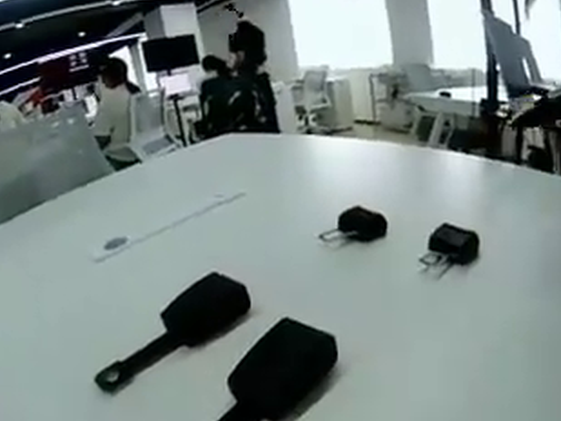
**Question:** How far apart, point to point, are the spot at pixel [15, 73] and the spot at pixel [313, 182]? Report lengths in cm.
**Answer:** Roughly 639.8 cm.

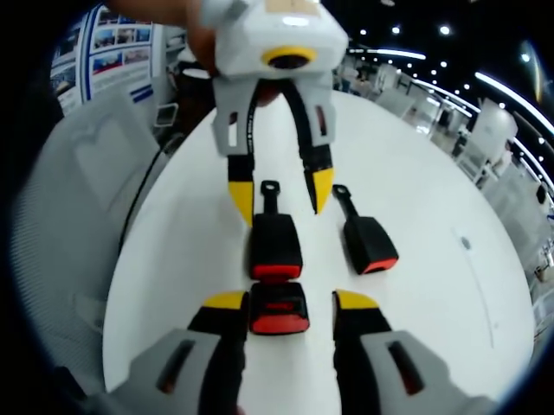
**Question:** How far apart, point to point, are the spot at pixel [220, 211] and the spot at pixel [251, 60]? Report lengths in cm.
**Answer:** Roughly 18.3 cm.

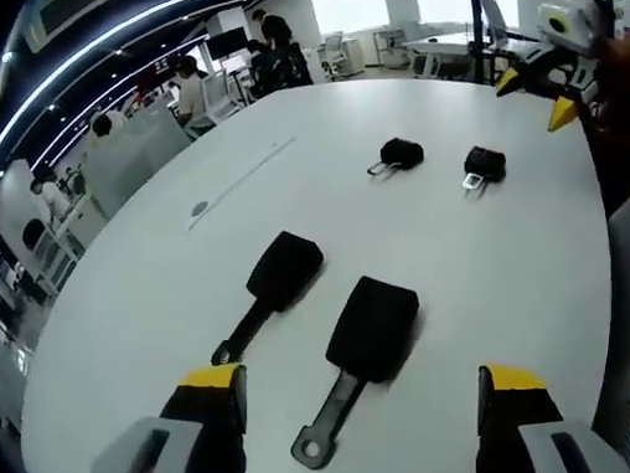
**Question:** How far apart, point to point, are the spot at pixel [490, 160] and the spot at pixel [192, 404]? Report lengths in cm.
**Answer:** Roughly 35.6 cm.

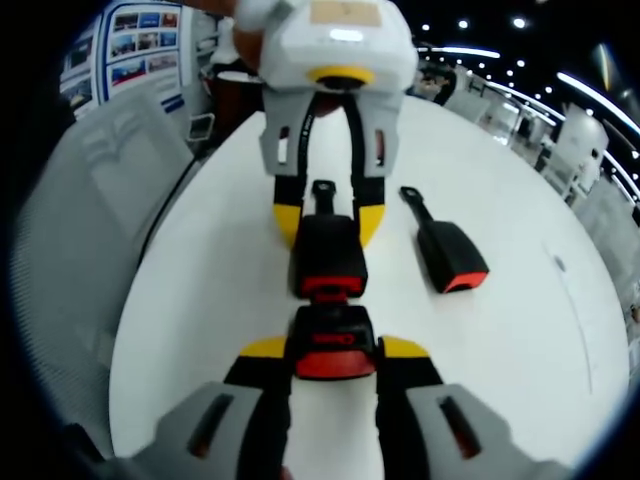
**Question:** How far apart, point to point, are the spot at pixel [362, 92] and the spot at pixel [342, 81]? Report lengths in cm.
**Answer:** Roughly 4.1 cm.

